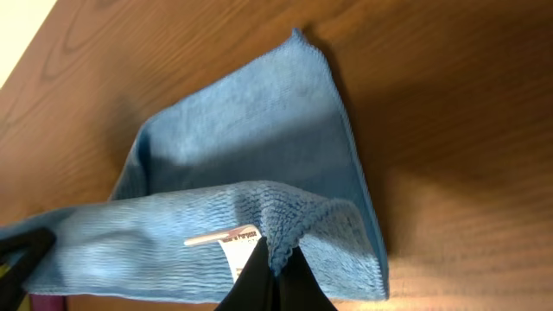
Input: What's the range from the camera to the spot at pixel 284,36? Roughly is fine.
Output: ~20 centimetres
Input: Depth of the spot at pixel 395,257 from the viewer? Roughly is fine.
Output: ~15 centimetres
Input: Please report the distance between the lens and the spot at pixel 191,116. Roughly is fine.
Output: ~24 centimetres
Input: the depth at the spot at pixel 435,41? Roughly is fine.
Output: ~15 centimetres
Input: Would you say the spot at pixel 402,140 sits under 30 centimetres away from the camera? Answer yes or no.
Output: yes
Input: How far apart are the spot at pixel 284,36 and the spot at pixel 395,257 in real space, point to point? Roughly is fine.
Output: ~16 centimetres
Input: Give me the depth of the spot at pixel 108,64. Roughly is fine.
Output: ~34 centimetres
